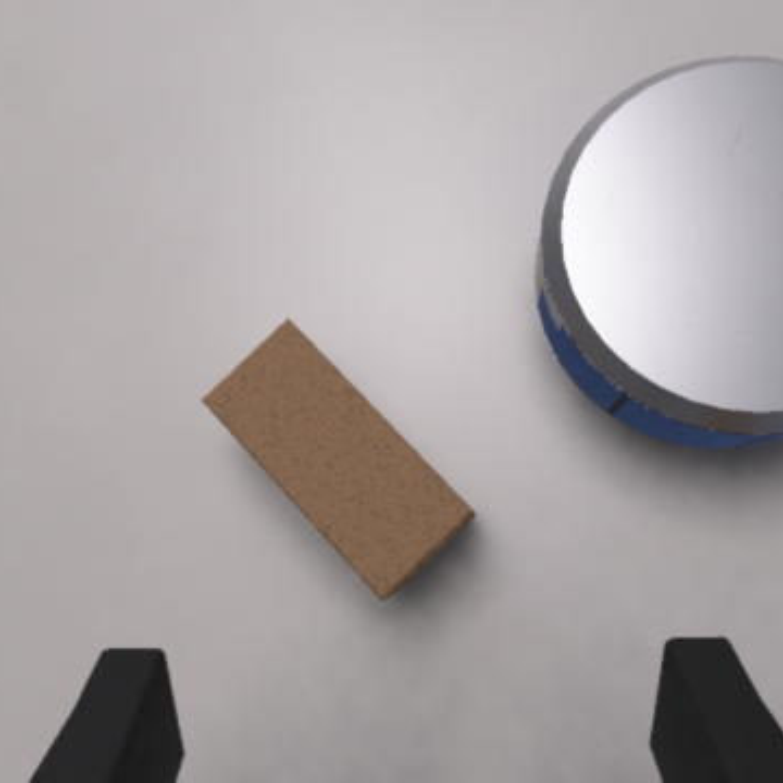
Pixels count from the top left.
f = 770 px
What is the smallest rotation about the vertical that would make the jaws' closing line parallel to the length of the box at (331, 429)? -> 48 degrees
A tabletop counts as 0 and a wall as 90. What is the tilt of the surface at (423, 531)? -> 0 degrees
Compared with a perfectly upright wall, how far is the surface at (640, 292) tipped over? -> 90 degrees
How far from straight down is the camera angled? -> 13 degrees
